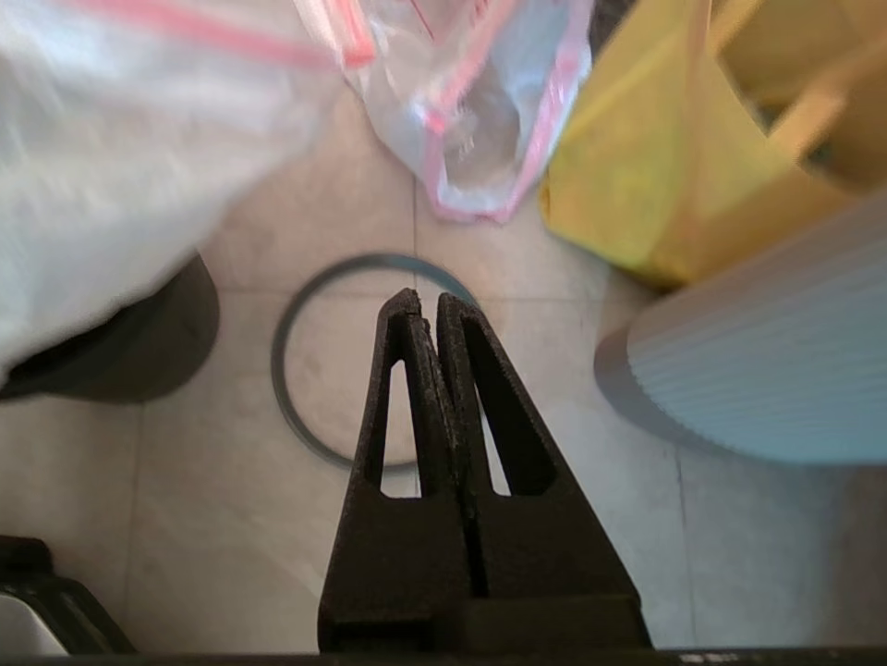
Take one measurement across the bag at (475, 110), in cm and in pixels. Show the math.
Physical size ≈ 22.4 cm
Endpoints: (368, 110), (568, 110)
Apparent size = 568 - 368 = 200 px
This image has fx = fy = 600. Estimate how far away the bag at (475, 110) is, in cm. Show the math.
Distance = focal length · physical size / apparent size = 600 · 22.4 / 200 = 67.2 cm
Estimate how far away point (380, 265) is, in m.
0.70
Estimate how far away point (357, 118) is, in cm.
73.4
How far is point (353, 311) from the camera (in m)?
0.69
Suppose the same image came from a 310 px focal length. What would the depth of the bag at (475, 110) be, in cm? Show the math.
Distance = focal length · physical size / apparent size = 310 · 22.4 / 200 = 34.7 cm
